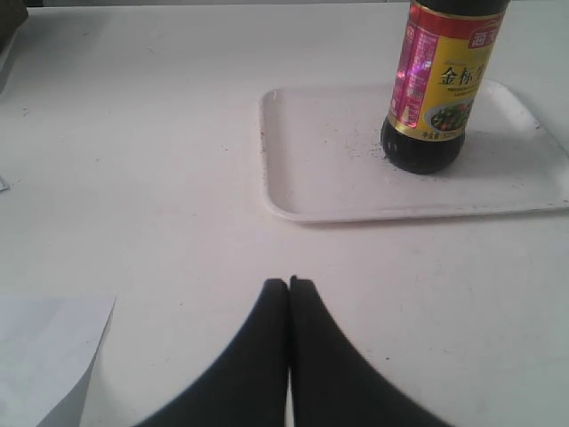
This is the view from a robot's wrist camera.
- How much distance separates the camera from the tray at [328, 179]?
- around 0.364m
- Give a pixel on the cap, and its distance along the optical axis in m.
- cap not found
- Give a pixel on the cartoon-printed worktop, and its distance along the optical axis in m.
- can't see any cartoon-printed worktop
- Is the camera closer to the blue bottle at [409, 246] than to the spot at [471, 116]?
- no blue bottle visible
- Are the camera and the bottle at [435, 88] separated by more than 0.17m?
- yes
